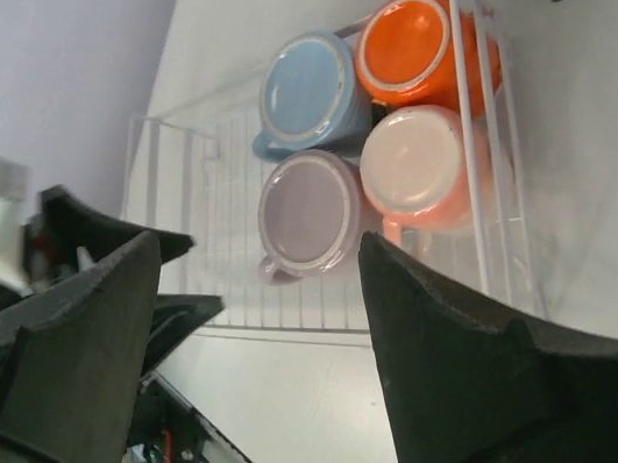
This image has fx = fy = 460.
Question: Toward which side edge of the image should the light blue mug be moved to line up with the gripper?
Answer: Left.

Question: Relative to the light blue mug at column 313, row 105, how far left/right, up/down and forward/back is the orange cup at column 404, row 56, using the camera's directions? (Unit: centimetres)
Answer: Right by 6.0 cm, up by 2.7 cm, back by 4.8 cm.

